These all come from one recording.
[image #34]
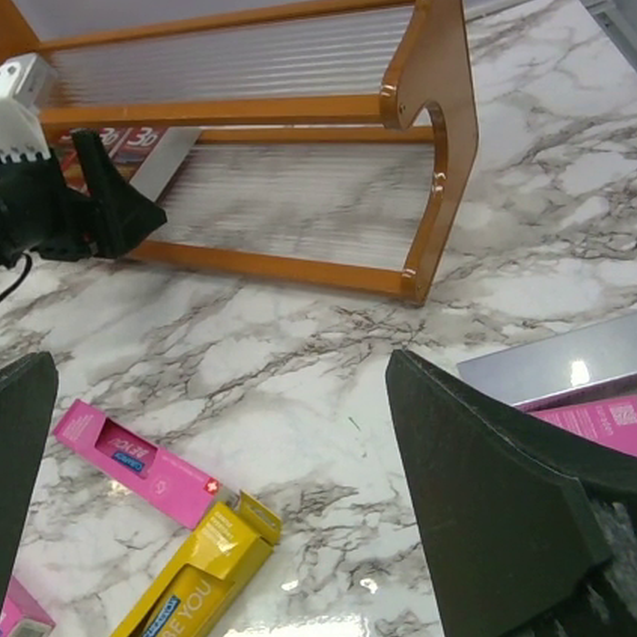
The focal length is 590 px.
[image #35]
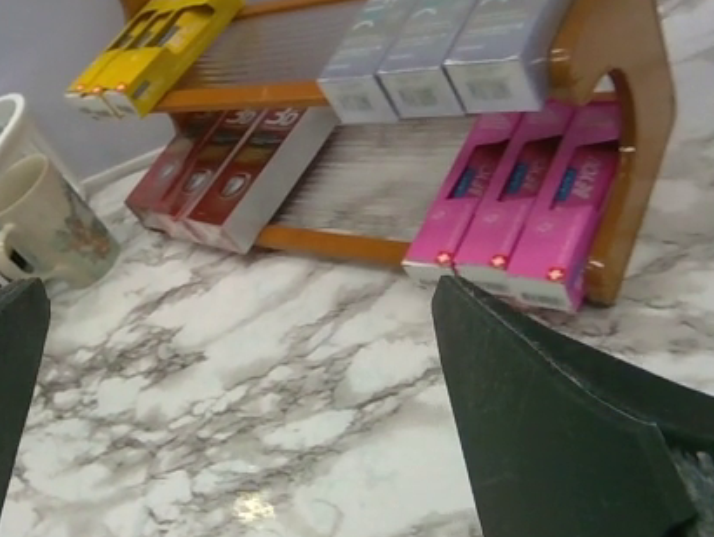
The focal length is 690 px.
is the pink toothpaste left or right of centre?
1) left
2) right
2
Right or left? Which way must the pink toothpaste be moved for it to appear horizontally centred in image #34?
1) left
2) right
2
